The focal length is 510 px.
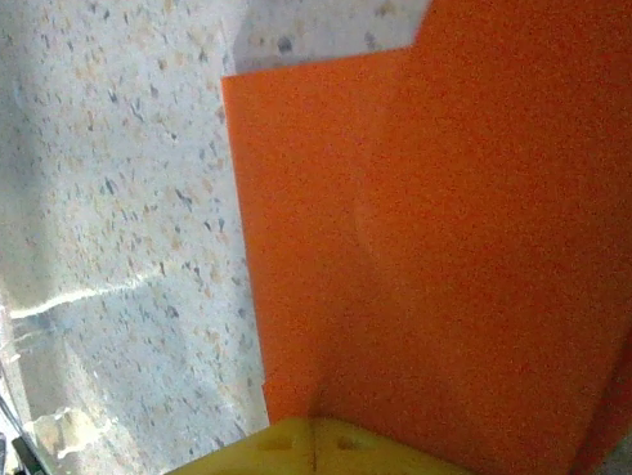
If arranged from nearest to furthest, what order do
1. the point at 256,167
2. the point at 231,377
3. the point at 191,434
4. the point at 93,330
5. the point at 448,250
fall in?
the point at 448,250
the point at 256,167
the point at 231,377
the point at 191,434
the point at 93,330

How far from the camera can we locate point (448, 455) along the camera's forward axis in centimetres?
7.0

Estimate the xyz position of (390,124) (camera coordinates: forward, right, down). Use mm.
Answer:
(62, 9, -14)

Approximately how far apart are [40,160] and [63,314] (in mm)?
73

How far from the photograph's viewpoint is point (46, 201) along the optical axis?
18.6 centimetres

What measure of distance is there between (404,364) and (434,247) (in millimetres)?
19

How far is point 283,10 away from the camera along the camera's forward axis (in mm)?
71

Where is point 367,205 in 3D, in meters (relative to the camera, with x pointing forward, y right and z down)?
(0.068, 0.007, -0.004)

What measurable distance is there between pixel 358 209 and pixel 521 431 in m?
0.035

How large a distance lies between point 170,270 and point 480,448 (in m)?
0.083

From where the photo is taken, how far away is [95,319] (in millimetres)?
181

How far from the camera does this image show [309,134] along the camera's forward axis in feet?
0.237

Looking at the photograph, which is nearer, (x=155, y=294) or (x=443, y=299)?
(x=443, y=299)

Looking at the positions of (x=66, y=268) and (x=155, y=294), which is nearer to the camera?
(x=155, y=294)

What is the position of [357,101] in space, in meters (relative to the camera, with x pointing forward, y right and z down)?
(0.065, 0.005, -0.017)

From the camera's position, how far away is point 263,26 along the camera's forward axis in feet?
0.247

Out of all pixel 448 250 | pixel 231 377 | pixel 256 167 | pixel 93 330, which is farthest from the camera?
pixel 93 330

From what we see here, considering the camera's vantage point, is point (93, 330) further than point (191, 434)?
Yes

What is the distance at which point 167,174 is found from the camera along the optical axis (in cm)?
10.9

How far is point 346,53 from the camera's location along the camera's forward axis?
0.213 feet

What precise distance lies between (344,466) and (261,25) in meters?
0.065

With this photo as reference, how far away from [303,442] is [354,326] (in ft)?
0.067

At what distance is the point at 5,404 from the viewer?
511mm
